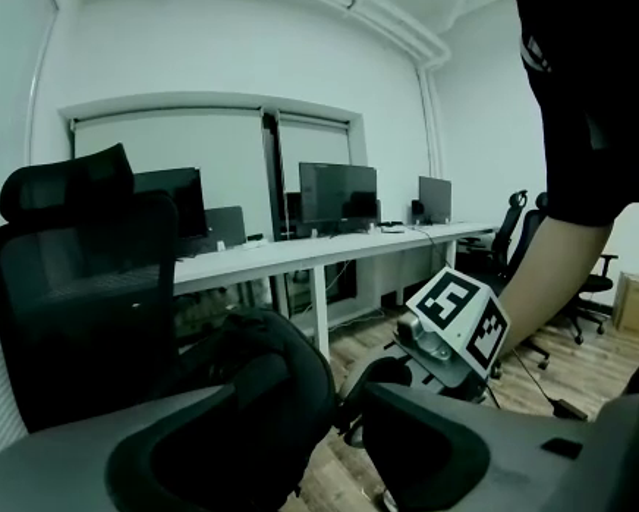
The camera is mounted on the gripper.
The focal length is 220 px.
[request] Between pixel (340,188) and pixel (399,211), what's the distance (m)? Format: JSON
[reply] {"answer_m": 1.01}
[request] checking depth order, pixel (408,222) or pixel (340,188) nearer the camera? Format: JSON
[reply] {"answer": "pixel (340,188)"}
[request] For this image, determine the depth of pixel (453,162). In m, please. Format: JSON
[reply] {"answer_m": 2.51}
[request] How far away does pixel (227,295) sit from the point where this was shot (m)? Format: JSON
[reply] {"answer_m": 1.81}
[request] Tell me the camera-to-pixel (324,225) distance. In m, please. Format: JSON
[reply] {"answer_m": 1.58}
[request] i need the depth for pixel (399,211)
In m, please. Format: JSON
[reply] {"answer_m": 2.26}
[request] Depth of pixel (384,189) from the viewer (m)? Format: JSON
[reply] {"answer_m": 2.12}
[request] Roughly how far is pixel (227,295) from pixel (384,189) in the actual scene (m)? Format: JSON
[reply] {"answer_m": 1.78}
